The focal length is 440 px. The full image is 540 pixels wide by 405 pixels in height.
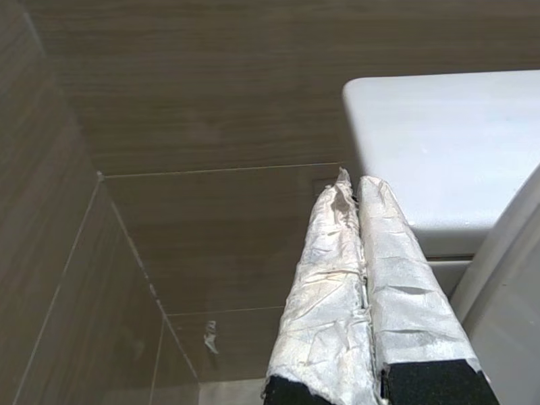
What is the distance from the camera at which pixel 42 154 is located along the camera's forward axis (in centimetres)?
42.1

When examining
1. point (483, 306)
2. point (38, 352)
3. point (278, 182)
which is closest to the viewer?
point (483, 306)

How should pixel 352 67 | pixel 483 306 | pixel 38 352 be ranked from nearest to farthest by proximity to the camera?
pixel 483 306
pixel 38 352
pixel 352 67

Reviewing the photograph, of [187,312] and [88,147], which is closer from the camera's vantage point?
[88,147]

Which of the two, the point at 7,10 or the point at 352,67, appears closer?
the point at 7,10

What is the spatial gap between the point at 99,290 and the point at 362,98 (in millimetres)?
371

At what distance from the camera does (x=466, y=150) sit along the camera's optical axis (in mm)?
287

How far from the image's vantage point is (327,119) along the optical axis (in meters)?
0.507

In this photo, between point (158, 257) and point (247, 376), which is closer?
point (158, 257)

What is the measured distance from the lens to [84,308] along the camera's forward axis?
0.475m

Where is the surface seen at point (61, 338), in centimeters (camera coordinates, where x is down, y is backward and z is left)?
(12.7, -41.9, 19.4)

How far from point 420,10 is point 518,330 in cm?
31.8

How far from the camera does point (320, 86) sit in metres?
0.478

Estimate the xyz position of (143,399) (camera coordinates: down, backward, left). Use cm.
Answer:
(28.2, -62.6, 17.9)

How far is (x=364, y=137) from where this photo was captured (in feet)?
0.997

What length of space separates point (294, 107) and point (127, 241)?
30.8 centimetres

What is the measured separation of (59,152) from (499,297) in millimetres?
414

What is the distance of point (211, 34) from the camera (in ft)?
1.433

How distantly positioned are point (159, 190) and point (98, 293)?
14.5cm

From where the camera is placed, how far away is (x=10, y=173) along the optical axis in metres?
0.366

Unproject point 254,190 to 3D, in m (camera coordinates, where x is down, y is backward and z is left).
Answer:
(-0.016, -0.581, 0.020)

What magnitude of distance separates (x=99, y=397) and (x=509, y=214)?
46.4 centimetres

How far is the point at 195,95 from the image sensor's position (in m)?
0.482
